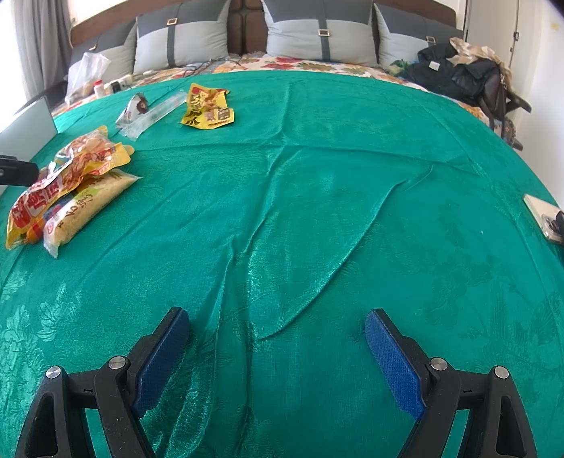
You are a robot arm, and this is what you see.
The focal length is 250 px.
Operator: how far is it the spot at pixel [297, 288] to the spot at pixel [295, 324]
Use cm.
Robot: About 2.0 cm.
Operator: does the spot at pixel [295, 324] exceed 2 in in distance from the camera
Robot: Yep.
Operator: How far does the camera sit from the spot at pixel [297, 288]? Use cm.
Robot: About 12.9 cm.
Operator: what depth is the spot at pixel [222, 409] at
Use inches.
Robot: About 3.4 in.
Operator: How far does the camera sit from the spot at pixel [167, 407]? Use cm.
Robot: About 8.3 cm.
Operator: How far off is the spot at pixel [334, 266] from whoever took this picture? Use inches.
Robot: About 5.5 in.
